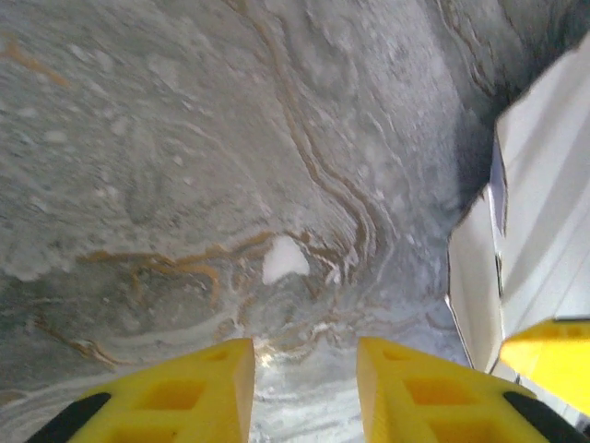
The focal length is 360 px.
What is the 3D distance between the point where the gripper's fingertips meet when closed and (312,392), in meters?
0.075

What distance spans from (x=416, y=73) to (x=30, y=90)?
15.4 cm

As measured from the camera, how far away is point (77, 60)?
92 mm

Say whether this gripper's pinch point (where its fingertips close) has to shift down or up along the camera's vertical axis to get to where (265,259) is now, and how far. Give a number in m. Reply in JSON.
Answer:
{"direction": "up", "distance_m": 0.021}

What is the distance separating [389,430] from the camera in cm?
6.6

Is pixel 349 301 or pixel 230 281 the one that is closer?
pixel 230 281

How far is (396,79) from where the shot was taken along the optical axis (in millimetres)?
165

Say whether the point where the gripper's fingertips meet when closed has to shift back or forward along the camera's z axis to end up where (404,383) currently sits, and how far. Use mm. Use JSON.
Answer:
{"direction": "back", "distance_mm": 25}

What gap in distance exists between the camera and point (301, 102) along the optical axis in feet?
0.445

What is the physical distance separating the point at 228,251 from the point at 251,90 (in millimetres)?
55

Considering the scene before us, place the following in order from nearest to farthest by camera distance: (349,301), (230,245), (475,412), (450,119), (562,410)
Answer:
1. (475,412)
2. (230,245)
3. (349,301)
4. (450,119)
5. (562,410)

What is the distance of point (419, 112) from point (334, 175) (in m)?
0.064

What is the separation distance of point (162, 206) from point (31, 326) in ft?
0.150

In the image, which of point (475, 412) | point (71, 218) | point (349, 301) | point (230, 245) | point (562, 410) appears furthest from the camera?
point (562, 410)

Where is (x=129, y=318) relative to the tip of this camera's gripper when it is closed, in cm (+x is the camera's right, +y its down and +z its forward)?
(-5.2, -0.6, 1.5)

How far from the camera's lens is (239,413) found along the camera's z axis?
8.1 centimetres

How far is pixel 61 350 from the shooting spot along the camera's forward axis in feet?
0.321

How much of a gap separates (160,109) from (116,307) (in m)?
0.060

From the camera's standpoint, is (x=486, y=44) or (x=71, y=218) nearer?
(x=71, y=218)

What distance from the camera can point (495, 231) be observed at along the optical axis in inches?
9.30

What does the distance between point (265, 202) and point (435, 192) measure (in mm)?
106

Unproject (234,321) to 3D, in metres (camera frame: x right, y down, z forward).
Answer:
(-0.023, 0.035, 0.129)

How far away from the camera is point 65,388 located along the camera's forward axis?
100 millimetres

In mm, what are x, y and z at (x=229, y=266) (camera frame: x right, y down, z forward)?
(-24, 15, 125)

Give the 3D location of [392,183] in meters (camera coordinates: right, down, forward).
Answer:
(0.044, -0.018, 0.171)

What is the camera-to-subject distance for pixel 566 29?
27.1 centimetres

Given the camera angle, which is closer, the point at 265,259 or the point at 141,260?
the point at 141,260
